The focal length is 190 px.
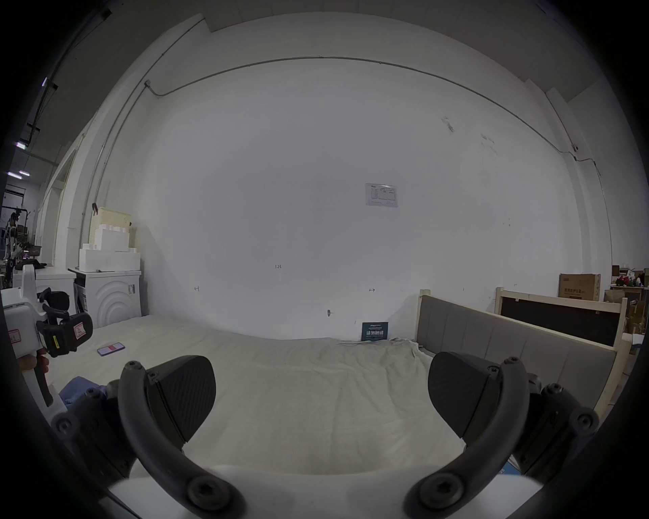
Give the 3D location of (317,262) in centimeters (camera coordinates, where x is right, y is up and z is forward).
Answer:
(-4.6, -1.5, 122.1)

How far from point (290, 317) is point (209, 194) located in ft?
3.586

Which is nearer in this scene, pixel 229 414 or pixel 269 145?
pixel 229 414

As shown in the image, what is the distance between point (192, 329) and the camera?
1049 mm

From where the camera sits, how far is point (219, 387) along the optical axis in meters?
0.536

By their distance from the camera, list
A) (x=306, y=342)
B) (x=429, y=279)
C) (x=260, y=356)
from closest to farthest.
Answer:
(x=260, y=356) → (x=306, y=342) → (x=429, y=279)

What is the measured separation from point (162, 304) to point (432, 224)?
7.341 feet

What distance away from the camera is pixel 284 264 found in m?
1.221

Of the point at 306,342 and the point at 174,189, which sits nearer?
the point at 306,342

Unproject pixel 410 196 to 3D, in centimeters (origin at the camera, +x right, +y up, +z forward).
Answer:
(60.3, 44.8, 123.2)

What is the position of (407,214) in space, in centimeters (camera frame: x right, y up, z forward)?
(57.2, 31.8, 122.9)

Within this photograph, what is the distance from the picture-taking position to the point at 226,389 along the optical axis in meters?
0.538

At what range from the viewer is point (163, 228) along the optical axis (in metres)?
1.236

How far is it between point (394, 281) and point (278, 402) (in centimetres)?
99.2

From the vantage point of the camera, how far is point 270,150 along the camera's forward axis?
1240 mm

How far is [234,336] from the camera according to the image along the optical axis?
42.45 inches

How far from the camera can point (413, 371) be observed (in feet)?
2.292

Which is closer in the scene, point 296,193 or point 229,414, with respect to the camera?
point 229,414

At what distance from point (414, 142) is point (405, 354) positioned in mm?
1514

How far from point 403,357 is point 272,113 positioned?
194.2 centimetres

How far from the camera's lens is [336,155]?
123.9 centimetres

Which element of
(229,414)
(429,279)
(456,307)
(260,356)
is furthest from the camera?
(429,279)

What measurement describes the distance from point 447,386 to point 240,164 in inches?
61.74
